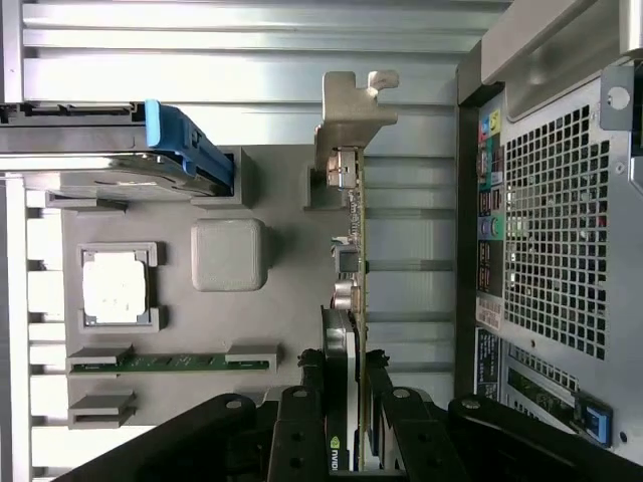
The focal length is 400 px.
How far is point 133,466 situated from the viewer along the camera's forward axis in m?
0.07

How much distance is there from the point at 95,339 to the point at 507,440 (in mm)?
299

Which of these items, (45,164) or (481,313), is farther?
(481,313)

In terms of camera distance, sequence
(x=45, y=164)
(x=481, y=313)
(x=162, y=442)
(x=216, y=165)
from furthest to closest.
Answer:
(x=481, y=313) → (x=216, y=165) → (x=45, y=164) → (x=162, y=442)

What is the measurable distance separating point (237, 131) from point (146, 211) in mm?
92

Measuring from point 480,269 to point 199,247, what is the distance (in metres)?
0.21

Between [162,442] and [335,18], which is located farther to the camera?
[335,18]

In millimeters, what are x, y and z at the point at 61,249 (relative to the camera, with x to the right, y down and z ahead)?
(-200, 3, 303)

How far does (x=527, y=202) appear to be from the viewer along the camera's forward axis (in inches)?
8.75

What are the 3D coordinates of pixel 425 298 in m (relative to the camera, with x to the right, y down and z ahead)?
(0.081, 0.041, 0.307)

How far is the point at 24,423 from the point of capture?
0.31 m

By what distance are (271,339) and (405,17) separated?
0.27m

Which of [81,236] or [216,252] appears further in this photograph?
[81,236]

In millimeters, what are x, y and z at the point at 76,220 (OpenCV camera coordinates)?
(-184, -19, 297)

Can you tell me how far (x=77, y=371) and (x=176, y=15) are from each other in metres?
0.27

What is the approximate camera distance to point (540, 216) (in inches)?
8.27

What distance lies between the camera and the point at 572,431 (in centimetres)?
18.8

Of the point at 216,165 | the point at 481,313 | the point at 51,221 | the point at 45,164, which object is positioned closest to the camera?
the point at 45,164

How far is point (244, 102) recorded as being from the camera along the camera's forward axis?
0.30 meters

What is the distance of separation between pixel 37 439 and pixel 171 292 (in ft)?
0.53

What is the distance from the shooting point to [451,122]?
0.994 feet

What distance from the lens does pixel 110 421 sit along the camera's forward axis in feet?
0.91

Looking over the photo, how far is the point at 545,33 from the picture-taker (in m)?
0.18
